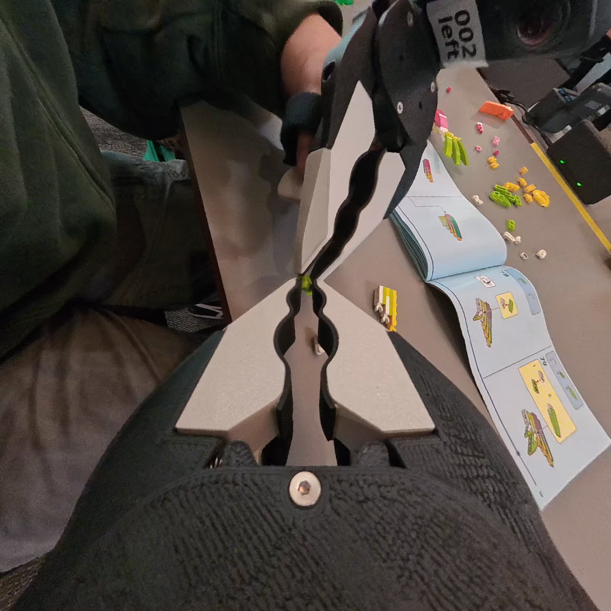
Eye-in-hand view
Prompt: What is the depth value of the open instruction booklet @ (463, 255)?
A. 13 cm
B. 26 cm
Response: B. 26 cm

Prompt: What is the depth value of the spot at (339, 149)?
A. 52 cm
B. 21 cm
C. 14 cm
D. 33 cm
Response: C. 14 cm

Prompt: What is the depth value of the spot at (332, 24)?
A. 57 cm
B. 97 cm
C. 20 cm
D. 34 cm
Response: C. 20 cm

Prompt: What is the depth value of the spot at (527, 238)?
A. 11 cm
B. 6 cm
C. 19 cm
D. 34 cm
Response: D. 34 cm

